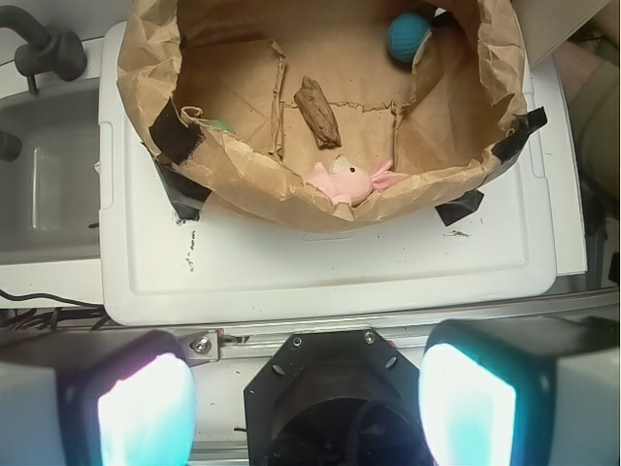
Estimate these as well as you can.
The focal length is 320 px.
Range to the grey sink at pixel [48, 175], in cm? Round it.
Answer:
37 cm from the camera.
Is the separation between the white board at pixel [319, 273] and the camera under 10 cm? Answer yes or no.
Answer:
No
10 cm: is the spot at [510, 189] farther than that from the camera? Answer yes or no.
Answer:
Yes
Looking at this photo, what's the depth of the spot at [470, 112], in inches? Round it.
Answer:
11 in from the camera.
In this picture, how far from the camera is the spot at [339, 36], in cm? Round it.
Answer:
I'd estimate 29 cm.
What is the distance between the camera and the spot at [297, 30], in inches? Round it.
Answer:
Depth: 11 in.
